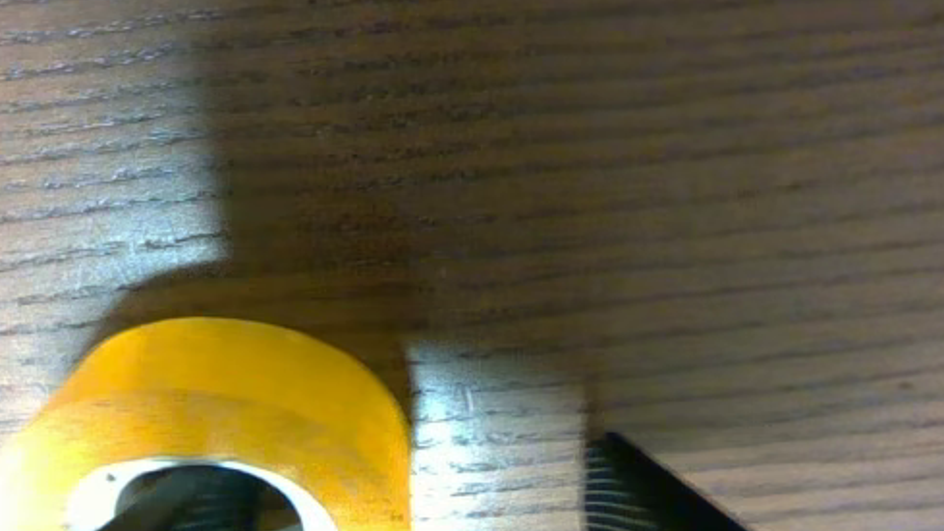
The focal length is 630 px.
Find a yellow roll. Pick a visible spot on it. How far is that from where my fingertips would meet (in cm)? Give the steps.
Where the fingertips would meet: at (411, 482), depth ≈ 9.5 cm
Yellow roll: at (228, 392), depth ≈ 7.7 cm
Ahead = object depth - fingertip depth = 7.7 - 9.5 = -1.8 cm
Right of the fingertips ≈ -2.2 cm
Down from the fingertips ≈ -1.8 cm
Straight-line distance = sqrt(ahead^2 + right^2 + down^2) = sqrt((-1.8)^2 + (-2.2)^2 + (-1.8)^2) = 3.4 cm
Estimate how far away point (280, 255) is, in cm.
8.8
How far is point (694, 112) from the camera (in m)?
0.082
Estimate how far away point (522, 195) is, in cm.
8.5
